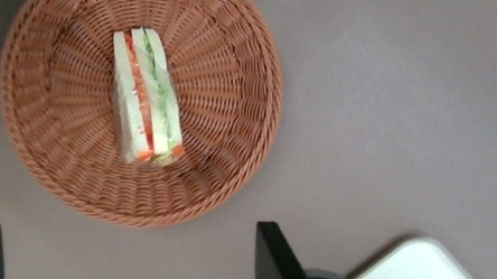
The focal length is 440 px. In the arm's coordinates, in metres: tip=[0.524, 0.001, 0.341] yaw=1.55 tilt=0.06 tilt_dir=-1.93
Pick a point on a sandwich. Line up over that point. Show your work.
Sandwich: at (148, 102)
Spot straight below the gripper: (187, 89)
Gap right in the image ≈ -0.033 m
Gap up in the image ≈ 0.000 m
Image right, in the arm's axes = (cos(yaw), sin(yaw)) = (cos(1.55), sin(1.55)) = (0.021, 1.000)
Image up, in the arm's axes = (-sin(yaw), cos(yaw)) = (-1.000, 0.021)
Move = gap right × image right + gap up × image up = -0.033 × (0.021, 1.000) + 0.000 × (-1.000, 0.021) = (-0.001, -0.033) m
Target = tip + move = (0.524, 0.001) + (-0.001, -0.033) = (0.523, -0.032) m
Distance to move = √((-0.001)² + (-0.033)²) = 0.033 m
Lined up before the move (within 0.02 m)? 0.033 ≥ 0.02, so no
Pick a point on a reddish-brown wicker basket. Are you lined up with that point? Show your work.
Reddish-brown wicker basket: at (58, 65)
Spot straight below the gripper: (187, 89)
Gap right in the image ≈ -0.143 m
Gap up in the image ≈ 0.027 m
Image right, in the arm's axes = (cos(yaw), sin(yaw)) = (cos(1.55), sin(1.55)) = (0.021, 1.000)
Image up, in the arm's axes = (-sin(yaw), cos(yaw)) = (-1.000, 0.021)
Move = gap right × image right + gap up × image up = -0.143 × (0.021, 1.000) + 0.027 × (-1.000, 0.021) = (-0.030, -0.142) m
Target = tip + move = (0.524, 0.001) + (-0.030, -0.142) = (0.494, -0.141) m
Distance to move = √((-0.030)² + (-0.142)²) = 0.145 m
Lined up (within 0.02 m)? 0.145 ≥ 0.02, so no
